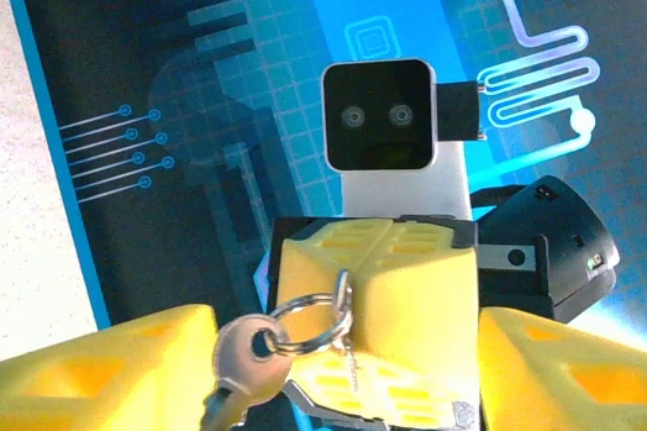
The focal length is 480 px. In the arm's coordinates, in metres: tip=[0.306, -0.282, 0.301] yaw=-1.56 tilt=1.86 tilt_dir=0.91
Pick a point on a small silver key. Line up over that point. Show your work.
Small silver key: pixel (243, 361)
Going straight down, the gripper lands at: (344, 330)
Gap right in the image ≈ -0.001 m
Gap up in the image ≈ -0.001 m
Image right, in the arm's axes = (cos(yaw), sin(yaw)) = (cos(-1.56), sin(-1.56)) = (0.011, -1.000)
Image up, in the arm's axes = (-sin(yaw), cos(yaw)) = (1.000, 0.011)
Move = gap right · image right + gap up · image up = -0.001 · (0.011, -1.000) + (-0.001) · (1.000, 0.011) = (-0.001, 0.001) m
New position = tip + move = (0.306, -0.282) + (-0.001, 0.001) = (0.305, -0.281) m
Distance to move = √((-0.001)² + 0.001²) = 0.001 m
Lined up to begin with (within 0.02 m)? 0.001 < 0.02, so yes
